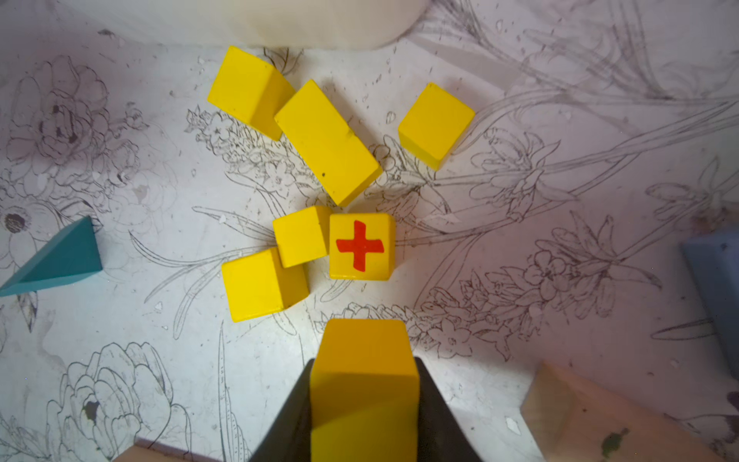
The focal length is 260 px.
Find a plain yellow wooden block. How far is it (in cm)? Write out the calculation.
Position in the image: (365, 382)
Opposite edges: (310, 390), (419, 390)
Size in pixels = 419 - 310 = 109 px
Physical size ≈ 3.1 cm
Distance = focal length * physical size / size in pixels = 260 * 3.1 / 109 = 7.4 cm
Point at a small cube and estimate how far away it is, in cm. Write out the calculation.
Position in the image: (435, 124)
Opposite edges: (410, 109), (456, 142)
Size in pixels = sqrt((456 - 410)^2 + (142 - 109)^2) = 57 px
Physical size ≈ 2.5 cm
Distance = focal length * physical size / size in pixels = 260 * 2.5 / 57 = 11.4 cm
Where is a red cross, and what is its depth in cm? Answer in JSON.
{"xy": [360, 246], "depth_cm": 11.9}
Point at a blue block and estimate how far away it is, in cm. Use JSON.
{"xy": [67, 258], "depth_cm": 17.5}
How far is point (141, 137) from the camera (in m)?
0.184
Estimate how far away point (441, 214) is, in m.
0.141
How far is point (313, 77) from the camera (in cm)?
15.7
